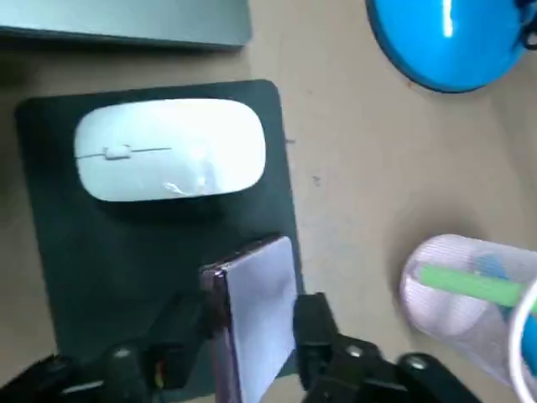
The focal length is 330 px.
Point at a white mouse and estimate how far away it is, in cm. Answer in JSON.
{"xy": [170, 149], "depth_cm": 18.5}
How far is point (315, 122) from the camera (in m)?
0.23
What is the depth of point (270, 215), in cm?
22.5
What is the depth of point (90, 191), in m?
0.19
